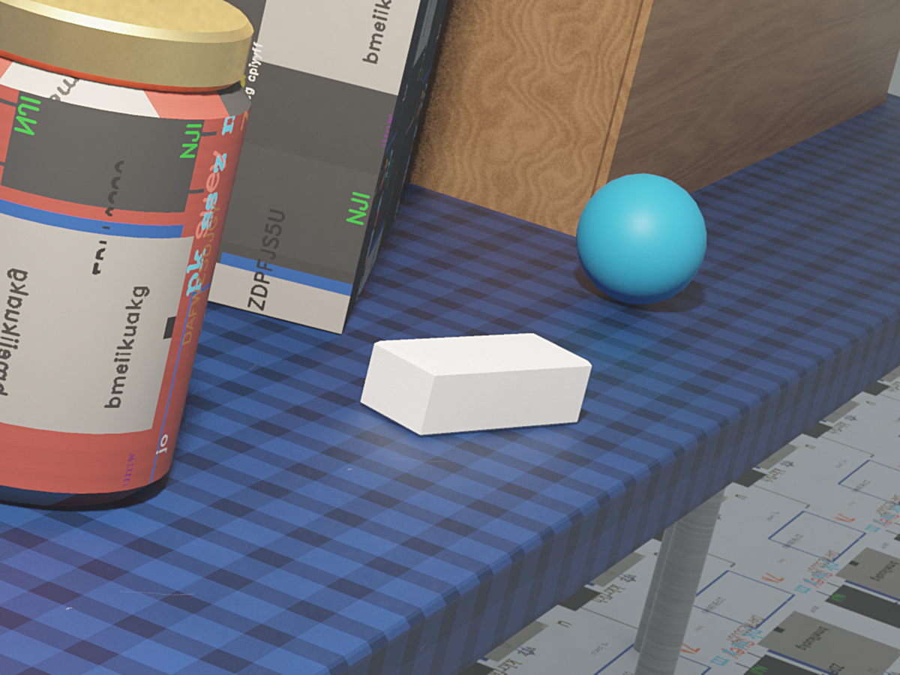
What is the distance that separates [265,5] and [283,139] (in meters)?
0.042

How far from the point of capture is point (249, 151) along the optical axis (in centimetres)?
93.3

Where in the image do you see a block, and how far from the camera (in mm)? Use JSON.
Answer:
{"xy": [475, 383], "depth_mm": 874}

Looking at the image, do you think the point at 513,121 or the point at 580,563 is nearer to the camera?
the point at 580,563

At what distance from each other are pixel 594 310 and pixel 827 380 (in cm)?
9.2

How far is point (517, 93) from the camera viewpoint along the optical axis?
1.146 meters

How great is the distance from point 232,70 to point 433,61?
427mm

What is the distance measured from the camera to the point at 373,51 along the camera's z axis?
922 mm

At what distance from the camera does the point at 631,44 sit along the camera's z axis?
1130 millimetres

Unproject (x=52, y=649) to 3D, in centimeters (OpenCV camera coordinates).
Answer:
(-8.7, 6.8, 66.2)

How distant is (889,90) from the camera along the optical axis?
161.47 inches

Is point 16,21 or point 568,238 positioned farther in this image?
point 568,238

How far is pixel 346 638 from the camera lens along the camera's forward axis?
0.708 metres

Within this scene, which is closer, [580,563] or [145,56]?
[145,56]

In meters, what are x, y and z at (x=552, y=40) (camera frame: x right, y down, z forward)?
(0.038, -0.111, 1.138)

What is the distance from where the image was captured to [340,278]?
37.04 inches

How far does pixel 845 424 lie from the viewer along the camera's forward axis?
342.5cm

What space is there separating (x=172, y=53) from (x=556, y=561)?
0.196 m
